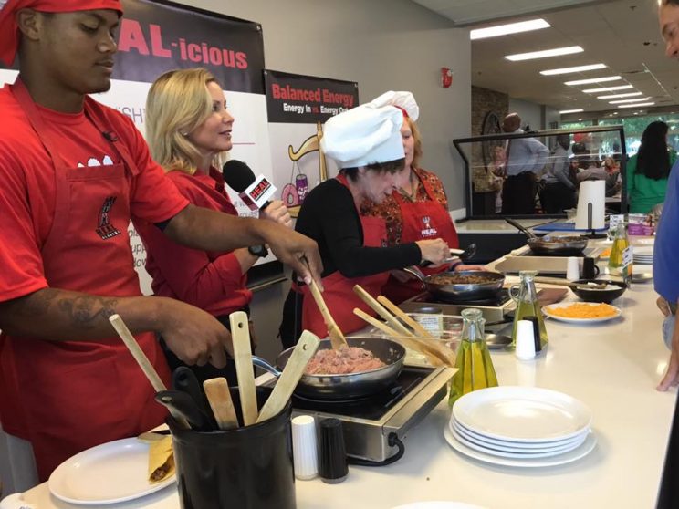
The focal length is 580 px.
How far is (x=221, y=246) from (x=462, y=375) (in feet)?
2.56

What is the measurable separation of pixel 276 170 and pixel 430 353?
7.51ft

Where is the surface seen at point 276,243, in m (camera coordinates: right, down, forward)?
(-0.16, -0.03, 1.44)

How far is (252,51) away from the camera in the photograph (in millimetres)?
3191

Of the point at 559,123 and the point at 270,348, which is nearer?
the point at 270,348

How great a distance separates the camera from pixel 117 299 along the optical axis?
3.67 feet

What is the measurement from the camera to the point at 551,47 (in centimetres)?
790

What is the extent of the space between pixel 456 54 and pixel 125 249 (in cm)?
501

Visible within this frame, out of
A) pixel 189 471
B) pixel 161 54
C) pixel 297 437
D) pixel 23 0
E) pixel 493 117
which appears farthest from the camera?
pixel 493 117

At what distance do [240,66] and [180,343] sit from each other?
241 centimetres

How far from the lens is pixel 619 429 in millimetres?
1105

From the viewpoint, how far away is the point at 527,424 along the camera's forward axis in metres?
1.06

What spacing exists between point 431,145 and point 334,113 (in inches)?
63.8

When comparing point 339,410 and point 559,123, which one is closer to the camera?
point 339,410

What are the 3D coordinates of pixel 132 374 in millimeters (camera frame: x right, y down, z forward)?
(-496, 288, 1383)

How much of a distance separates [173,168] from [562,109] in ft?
61.2

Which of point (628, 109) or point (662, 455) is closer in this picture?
point (662, 455)

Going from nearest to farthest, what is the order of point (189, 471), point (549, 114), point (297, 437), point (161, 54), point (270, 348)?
point (189, 471)
point (297, 437)
point (161, 54)
point (270, 348)
point (549, 114)

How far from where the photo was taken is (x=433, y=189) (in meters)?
2.75

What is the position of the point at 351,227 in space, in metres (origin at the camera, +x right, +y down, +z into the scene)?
(0.05, -0.10, 2.12)

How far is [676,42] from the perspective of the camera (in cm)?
160

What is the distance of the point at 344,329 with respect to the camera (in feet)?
6.32

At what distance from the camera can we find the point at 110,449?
41.4 inches
